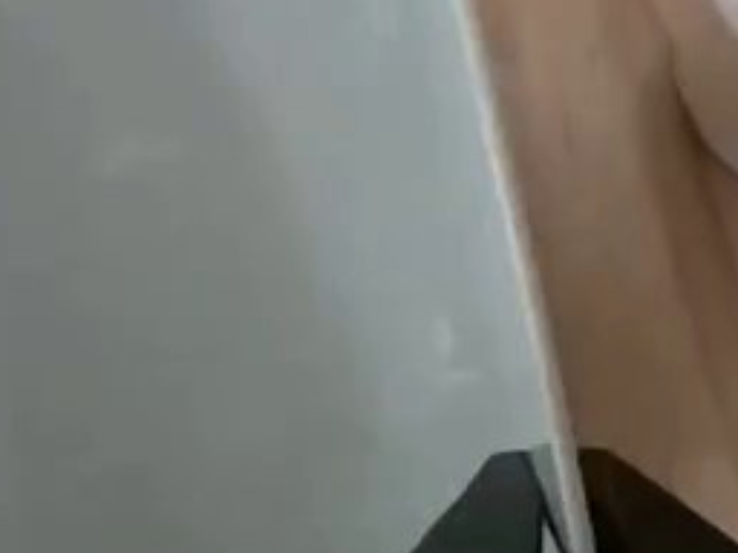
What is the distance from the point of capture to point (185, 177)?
0.547 ft

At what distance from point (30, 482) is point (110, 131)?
0.205 ft

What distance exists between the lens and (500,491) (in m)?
0.090

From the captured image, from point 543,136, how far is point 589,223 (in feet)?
0.054

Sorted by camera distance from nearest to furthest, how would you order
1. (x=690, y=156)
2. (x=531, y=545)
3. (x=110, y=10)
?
(x=531, y=545), (x=690, y=156), (x=110, y=10)

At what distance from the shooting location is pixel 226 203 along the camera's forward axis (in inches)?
6.49

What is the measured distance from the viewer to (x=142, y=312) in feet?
0.542

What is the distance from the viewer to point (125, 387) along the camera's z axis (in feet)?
0.539

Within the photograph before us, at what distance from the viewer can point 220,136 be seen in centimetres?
16.6

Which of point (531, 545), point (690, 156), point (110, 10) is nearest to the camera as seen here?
point (531, 545)

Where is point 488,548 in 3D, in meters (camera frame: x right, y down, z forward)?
(0.010, 0.023, 0.076)

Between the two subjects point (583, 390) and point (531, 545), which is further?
point (583, 390)

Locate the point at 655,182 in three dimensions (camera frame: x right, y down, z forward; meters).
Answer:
(0.048, -0.016, 0.151)

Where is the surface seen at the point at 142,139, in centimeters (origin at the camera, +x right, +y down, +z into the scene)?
(-3.9, -2.3, 16.9)

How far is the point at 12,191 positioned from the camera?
0.173 metres

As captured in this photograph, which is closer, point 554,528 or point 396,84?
point 554,528

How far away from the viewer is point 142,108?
0.170 meters

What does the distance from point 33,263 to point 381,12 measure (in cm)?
7.5

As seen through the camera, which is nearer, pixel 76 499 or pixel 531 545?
pixel 531 545

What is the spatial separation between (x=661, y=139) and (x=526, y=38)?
29 mm

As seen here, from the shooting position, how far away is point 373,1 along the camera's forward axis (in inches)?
6.46

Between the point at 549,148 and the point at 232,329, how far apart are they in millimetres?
62
